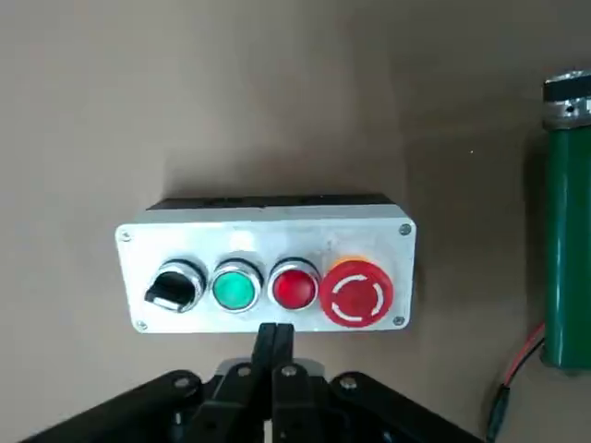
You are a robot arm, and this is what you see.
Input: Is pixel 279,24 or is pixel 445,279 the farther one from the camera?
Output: Pixel 445,279.
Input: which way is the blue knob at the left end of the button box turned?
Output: The knob is black, not blue.
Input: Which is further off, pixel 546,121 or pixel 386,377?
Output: Pixel 386,377.
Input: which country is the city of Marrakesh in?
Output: Morocco
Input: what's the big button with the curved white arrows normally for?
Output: It's an emergency stop, pressed to shut a machine down quickly.
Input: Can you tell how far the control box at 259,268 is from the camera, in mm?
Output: 205 millimetres.
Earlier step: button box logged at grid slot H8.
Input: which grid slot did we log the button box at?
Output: H8
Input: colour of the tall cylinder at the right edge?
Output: Green
